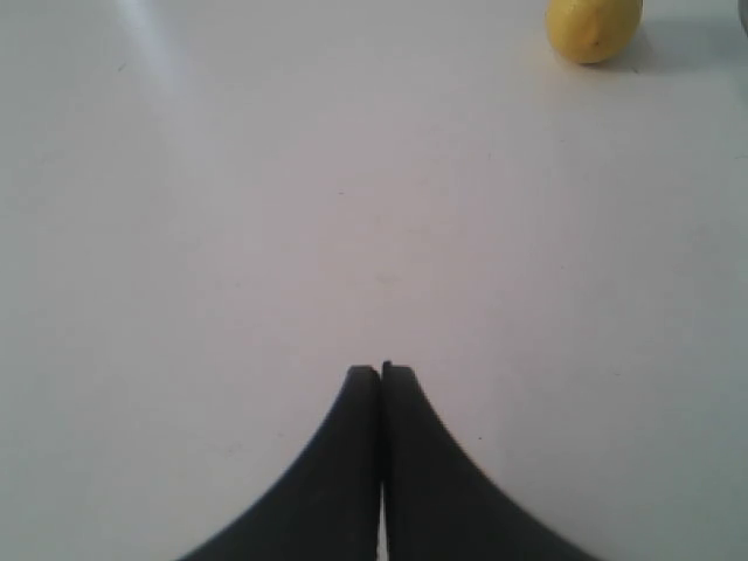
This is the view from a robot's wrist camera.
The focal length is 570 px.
What's the spacing between the jaw tips and the lemon? In mm, please. 303 millimetres
